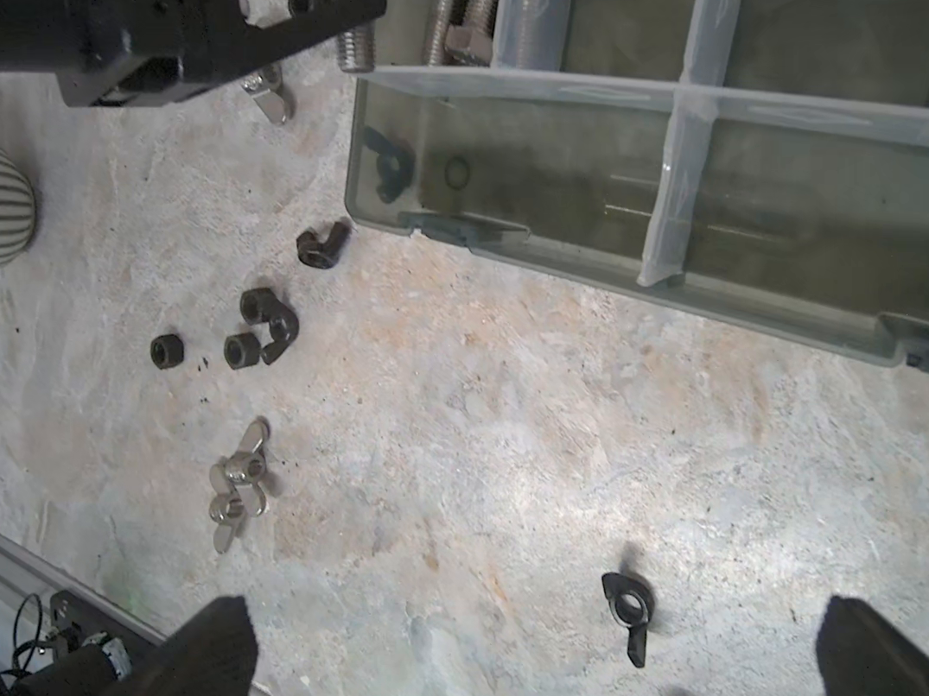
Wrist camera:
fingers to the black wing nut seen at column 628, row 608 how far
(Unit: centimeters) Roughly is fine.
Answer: approximately 20 cm
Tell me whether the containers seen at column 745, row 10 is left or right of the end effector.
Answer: right
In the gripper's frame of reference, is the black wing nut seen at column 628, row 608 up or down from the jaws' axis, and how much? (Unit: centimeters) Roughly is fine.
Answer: down 15 cm
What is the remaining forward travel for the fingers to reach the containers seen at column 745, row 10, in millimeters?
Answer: approximately 187 mm
